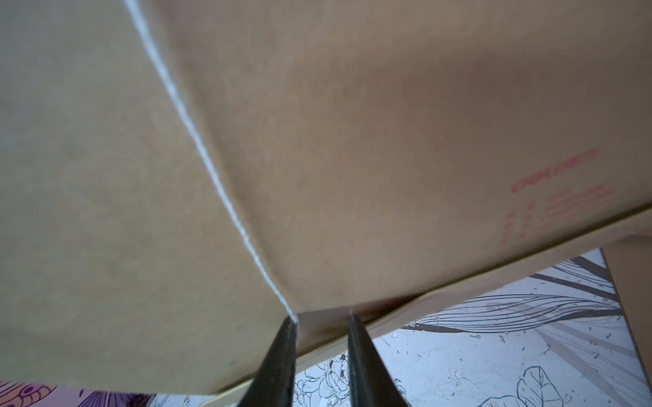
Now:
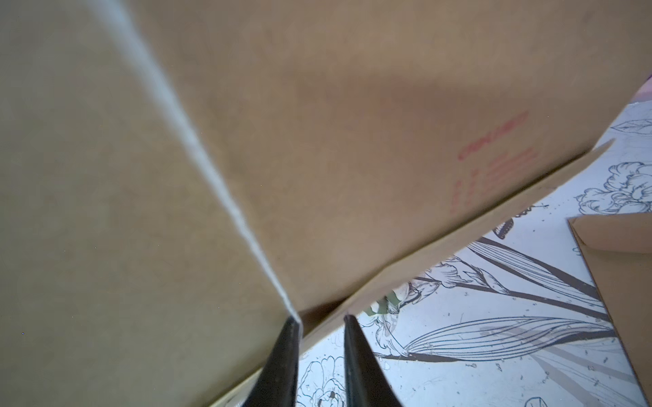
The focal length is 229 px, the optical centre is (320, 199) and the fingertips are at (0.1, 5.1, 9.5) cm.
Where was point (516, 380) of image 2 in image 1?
[518, 351]
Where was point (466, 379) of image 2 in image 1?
[470, 348]
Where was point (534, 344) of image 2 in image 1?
[539, 319]
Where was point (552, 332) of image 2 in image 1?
[558, 309]
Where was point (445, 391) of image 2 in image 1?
[449, 358]
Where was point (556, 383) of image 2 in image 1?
[557, 355]
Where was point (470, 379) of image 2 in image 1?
[474, 348]
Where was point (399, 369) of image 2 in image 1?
[406, 337]
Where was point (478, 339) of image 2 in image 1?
[483, 313]
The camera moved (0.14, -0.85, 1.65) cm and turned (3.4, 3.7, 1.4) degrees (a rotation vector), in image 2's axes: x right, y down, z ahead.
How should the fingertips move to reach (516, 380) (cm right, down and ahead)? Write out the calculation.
Match in image 1: (518, 351)
Lens distortion: small
With the camera's turn undone = (518, 351) rotated by (-3.4, -3.7, -1.4) degrees = (504, 358)
Shift in y = 358 - 380 = -22 px
Pixels from centre = 358 - 199 = 159 px
Depth = (focal length × move down - pixels from centre × move ahead) / shift = (229 × (-0.85) - 159 × 1.65) / (-22) = (-194.65 - 262.35) / (-22) = -457 / (-22) = 20.8 cm
Right of the camera ≈ 17.8 cm
Down from the camera ≈ 15.4 cm
From the fingertips = (right, down, depth) - fingertips = (17.8, 15.4, 20.8) - (0.1, 5.1, 9.5) = (17.7, 10.3, 11.3) cm
Between the fingers? no
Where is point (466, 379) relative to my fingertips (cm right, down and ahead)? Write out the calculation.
Match in image 1: (470, 348)
Lens distortion: small
With the camera's turn undone = (470, 348) rotated by (-3.4, -3.7, -1.4) degrees = (459, 358)
Shift in y = 358 - 379 = -21 px
Pixels from centre = 358 - 199 = 159 px
Depth = (focal length × move down - pixels from centre × move ahead) / shift = (229 × (-0.85) - 159 × 1.65) / (-21) = (-194.65 - 262.35) / (-21) = -457 / (-21) = 21.8 cm
Right of the camera ≈ 14.0 cm
Down from the camera ≈ 16.0 cm
From the fingertips = (right, down, depth) - fingertips = (14.0, 16.0, 21.8) - (0.1, 5.1, 9.5) = (13.9, 10.9, 12.3) cm
Between the fingers? no
